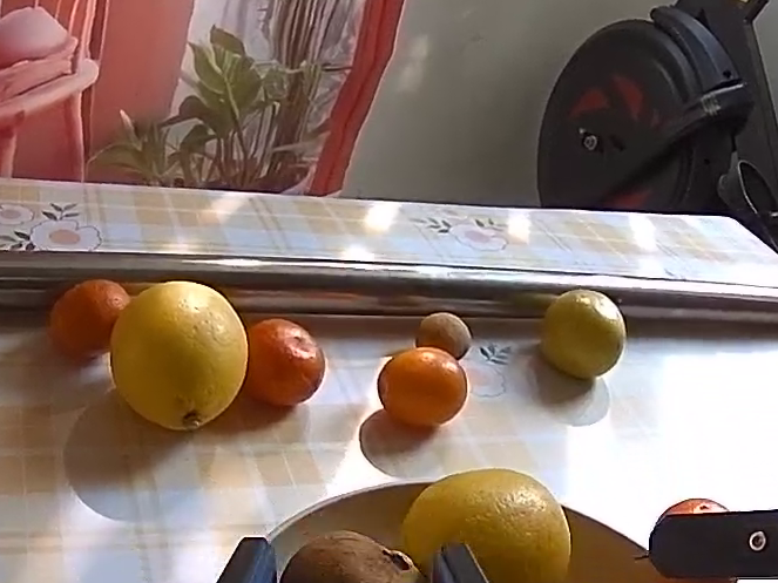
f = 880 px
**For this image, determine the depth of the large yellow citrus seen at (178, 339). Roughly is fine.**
324mm

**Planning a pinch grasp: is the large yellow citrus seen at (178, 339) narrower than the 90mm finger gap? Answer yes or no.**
yes

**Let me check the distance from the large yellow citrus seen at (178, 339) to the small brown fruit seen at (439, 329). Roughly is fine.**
148mm

